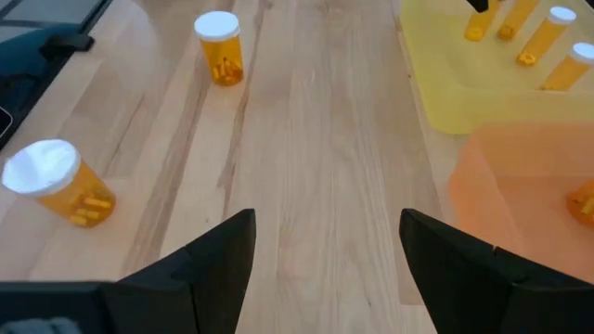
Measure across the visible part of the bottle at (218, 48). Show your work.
Real span ~ 3.8 cm
Opposite edges: (203, 51), (240, 44)
Span in pixels = sqrt((240 - 203)**2 + (51 - 44)**2) = 38 px
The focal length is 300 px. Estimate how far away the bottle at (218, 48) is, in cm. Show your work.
Depth = focal length * real span / span in pixels = 300 * 3.8 / 38 = 30.0 cm
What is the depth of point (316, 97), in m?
0.338
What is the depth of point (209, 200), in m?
0.265
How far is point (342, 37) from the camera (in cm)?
40.3
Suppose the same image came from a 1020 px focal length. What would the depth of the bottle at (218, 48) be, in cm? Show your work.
Depth = focal length * real span / span in pixels = 1020 * 3.8 / 38 = 102.0 cm
